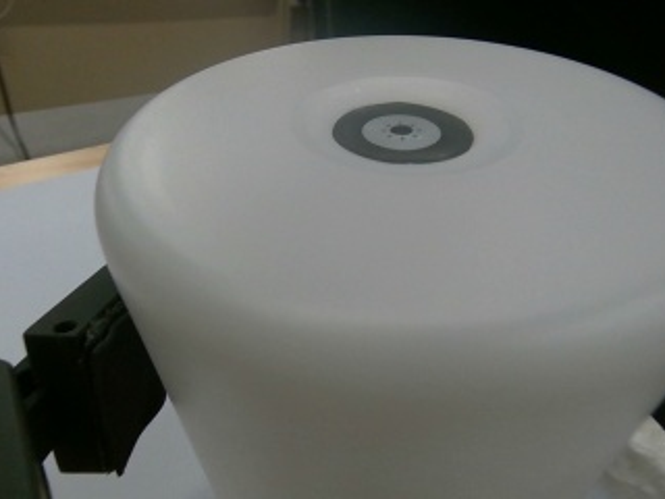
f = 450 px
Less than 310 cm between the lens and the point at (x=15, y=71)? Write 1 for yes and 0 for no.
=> 1
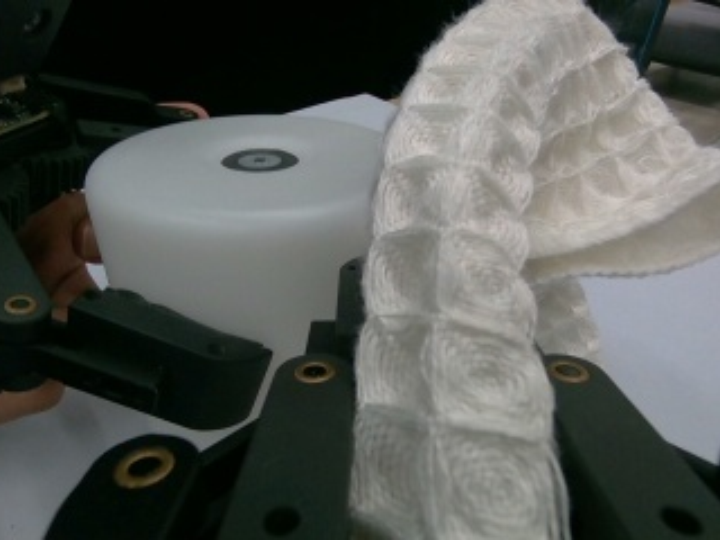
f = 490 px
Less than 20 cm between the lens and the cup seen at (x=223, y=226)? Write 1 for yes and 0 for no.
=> 1
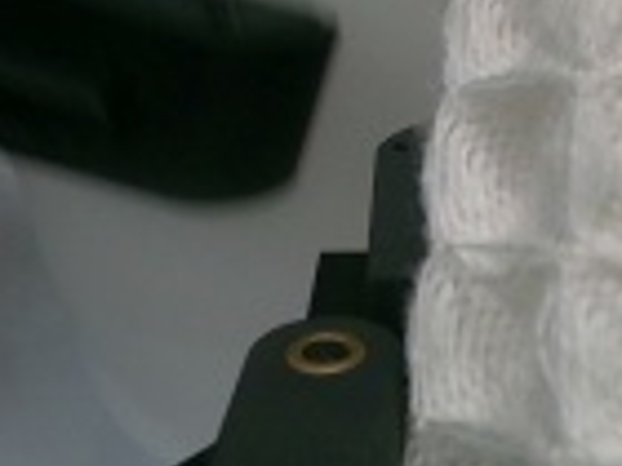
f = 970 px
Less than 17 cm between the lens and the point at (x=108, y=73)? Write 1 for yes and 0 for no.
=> 1
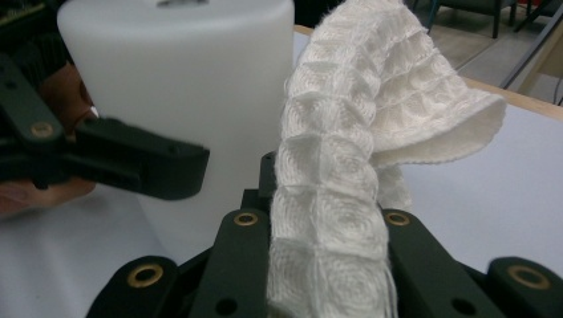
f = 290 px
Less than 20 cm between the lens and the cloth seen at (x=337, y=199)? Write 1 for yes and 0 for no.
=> 1
